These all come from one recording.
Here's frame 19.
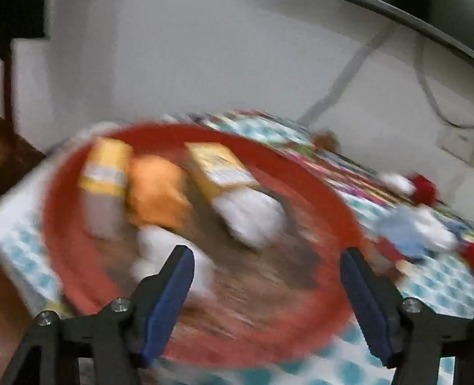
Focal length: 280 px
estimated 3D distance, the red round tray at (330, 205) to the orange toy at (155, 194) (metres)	0.21
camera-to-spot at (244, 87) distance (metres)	0.59
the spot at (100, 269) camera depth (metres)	0.20
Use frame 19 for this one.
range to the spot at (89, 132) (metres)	0.63
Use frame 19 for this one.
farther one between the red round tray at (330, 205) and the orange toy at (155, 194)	red round tray
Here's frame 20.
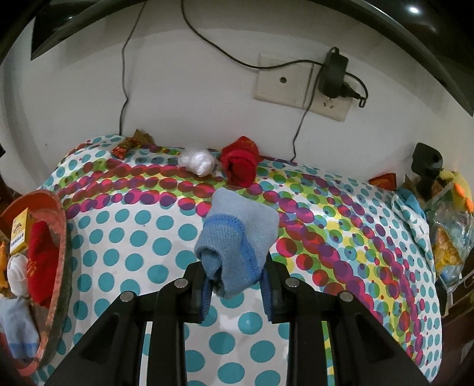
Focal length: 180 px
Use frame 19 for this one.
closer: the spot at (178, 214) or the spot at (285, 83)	spot at (178, 214)
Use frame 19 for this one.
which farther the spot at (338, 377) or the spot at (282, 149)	spot at (282, 149)
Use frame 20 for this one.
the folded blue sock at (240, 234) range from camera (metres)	0.09
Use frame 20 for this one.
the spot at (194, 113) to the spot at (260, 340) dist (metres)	0.36
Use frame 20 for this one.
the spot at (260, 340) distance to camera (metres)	0.14
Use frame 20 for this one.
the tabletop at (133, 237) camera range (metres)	0.20
